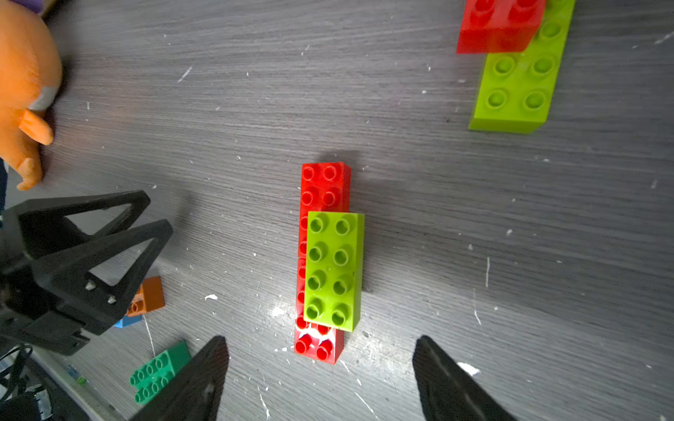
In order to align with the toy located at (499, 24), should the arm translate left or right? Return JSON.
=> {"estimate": "right"}
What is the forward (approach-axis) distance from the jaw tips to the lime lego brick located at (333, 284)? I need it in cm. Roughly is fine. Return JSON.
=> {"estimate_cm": 4}
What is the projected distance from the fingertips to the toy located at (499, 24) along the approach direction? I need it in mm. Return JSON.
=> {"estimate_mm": 70}
